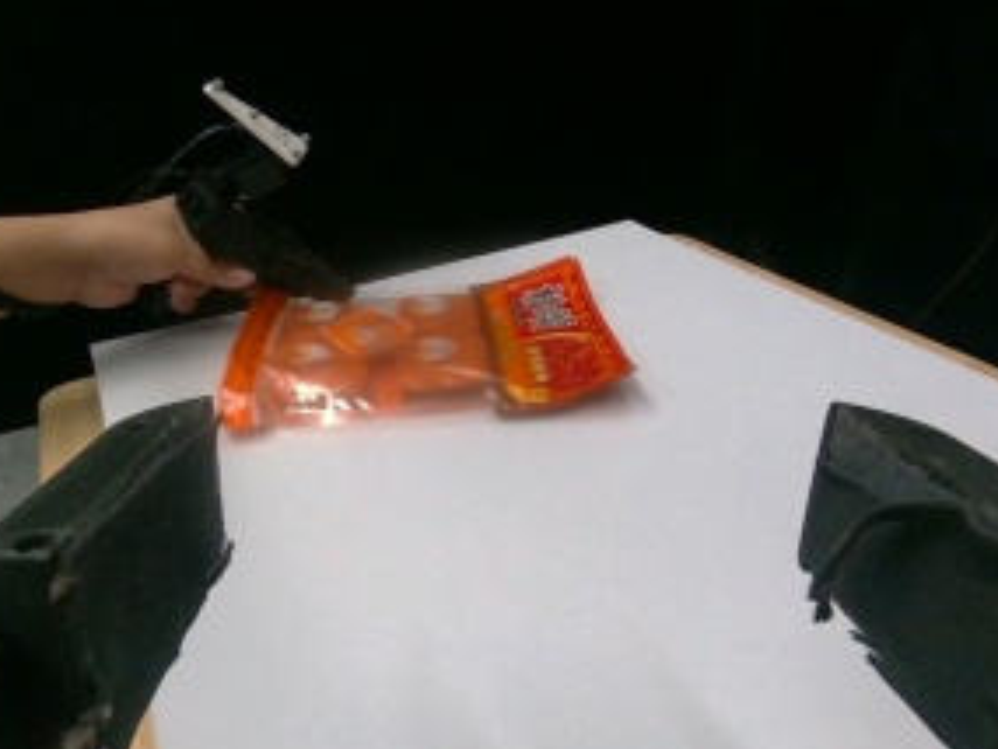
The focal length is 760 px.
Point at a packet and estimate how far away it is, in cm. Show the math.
Pixel: (506, 348)
Edge pixels: (228, 368), (607, 328)
Size in the image = √((607 - 228)² + (368 - 328)²) = 381 px
Real size ≈ 25.7 cm
Distance from the camera = focal length · real size / size in the image = 760 · 25.7 / 381 = 51.3 cm
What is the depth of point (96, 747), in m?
0.070
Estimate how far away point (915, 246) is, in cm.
143.3
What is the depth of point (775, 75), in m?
1.429
